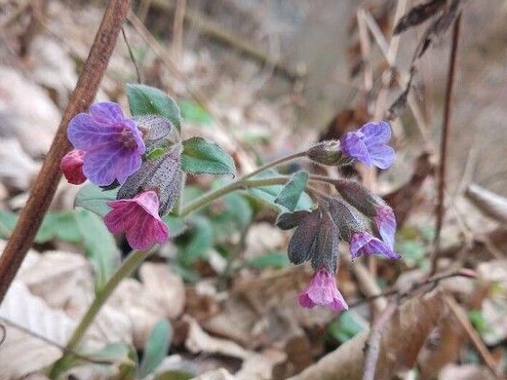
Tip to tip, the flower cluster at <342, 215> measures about 45 mm.
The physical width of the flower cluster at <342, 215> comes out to 27 mm.
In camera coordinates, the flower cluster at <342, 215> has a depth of 193 mm.
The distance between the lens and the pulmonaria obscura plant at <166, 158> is 181 mm.
